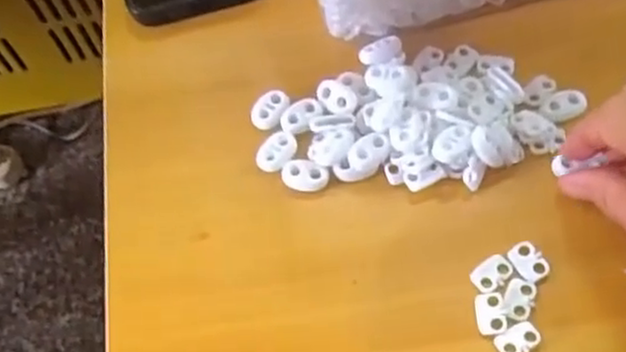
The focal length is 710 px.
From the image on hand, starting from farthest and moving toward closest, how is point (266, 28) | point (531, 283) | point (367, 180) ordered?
point (266, 28)
point (367, 180)
point (531, 283)

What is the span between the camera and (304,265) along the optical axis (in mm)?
328

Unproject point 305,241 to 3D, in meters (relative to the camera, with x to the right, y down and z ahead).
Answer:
(-0.003, 0.031, 0.332)

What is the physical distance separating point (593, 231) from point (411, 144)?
0.092 m

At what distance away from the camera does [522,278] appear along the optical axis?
309 mm

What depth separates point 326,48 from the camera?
375mm

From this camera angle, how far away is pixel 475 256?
0.318 metres

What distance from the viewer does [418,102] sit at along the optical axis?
34.0cm

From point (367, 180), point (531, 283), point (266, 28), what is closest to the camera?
point (531, 283)

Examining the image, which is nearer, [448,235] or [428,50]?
[448,235]

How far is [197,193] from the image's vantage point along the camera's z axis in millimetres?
344

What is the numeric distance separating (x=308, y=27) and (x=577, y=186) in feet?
0.530

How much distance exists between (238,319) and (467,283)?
10.6cm

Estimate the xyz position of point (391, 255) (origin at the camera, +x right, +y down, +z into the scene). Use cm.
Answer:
(3.6, 3.7, 32.3)

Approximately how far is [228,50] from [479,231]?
0.162m

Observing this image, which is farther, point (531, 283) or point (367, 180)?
point (367, 180)

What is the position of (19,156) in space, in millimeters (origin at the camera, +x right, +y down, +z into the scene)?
(-401, -26, 983)

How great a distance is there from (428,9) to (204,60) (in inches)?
4.70

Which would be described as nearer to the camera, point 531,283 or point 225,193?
point 531,283

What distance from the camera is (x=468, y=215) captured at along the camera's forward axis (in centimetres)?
33.0

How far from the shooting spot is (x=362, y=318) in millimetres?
313

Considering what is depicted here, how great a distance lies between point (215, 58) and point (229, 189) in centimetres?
7.6

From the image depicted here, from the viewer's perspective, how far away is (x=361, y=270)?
1.055ft
